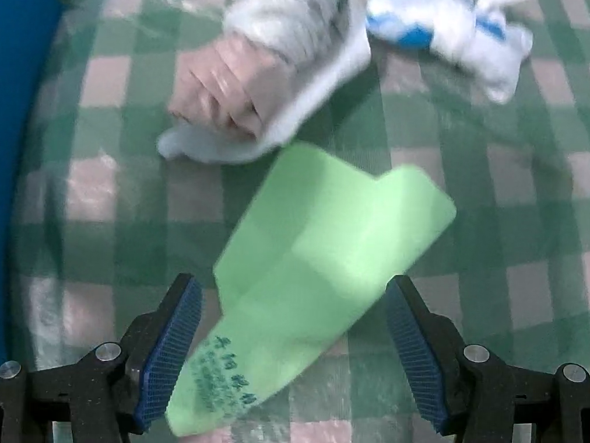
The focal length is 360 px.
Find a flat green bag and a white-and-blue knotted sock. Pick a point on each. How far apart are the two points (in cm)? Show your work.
Flat green bag: pixel (327, 258), depth ≈ 17.5 cm
White-and-blue knotted sock: pixel (455, 27), depth ≈ 16.1 cm
Offset in the image plane ≈ 13.7 cm
Depth offset = 17.5 - 16.1 = 1.4 cm
Straight-line distance = √(offset in the image plane² + depth offset²) = √(13.7² + 1.4²) = 13.8 cm
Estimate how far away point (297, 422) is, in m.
0.151
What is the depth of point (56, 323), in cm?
16.4
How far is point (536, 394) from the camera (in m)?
0.059
